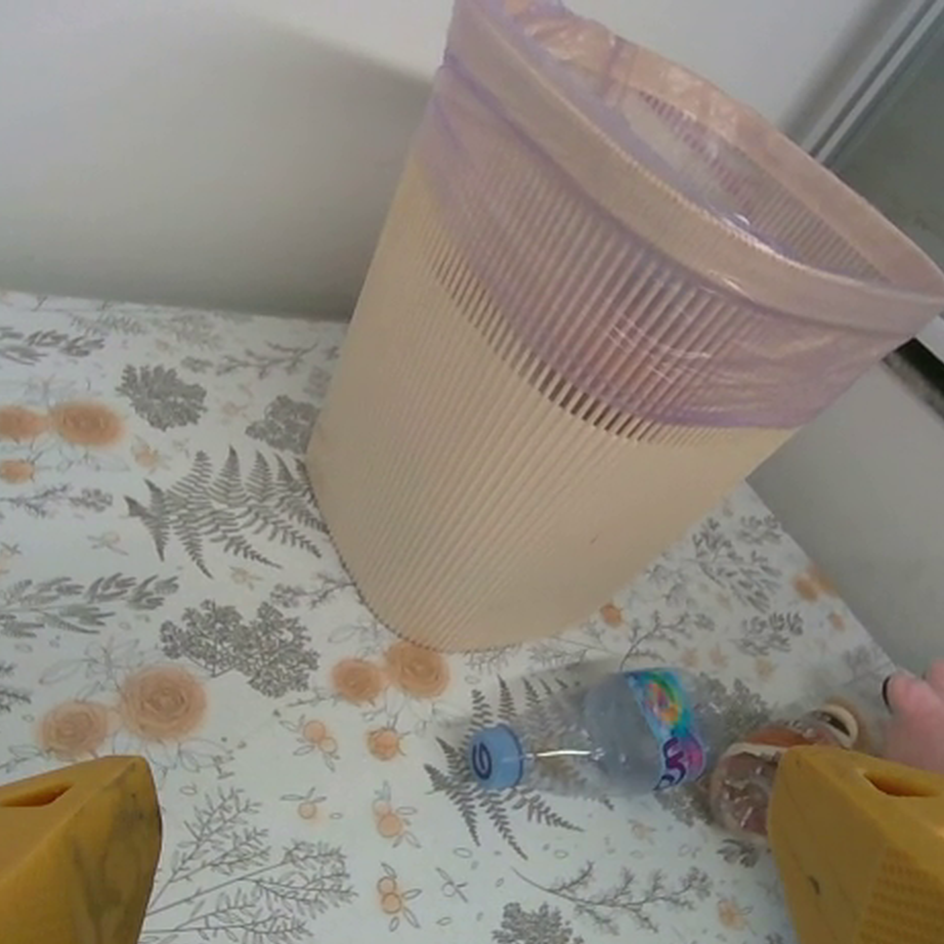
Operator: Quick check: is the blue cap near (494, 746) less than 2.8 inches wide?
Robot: Yep.
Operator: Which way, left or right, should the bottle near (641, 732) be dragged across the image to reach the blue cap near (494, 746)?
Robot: left
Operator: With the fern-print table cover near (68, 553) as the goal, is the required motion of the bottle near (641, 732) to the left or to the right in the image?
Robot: left
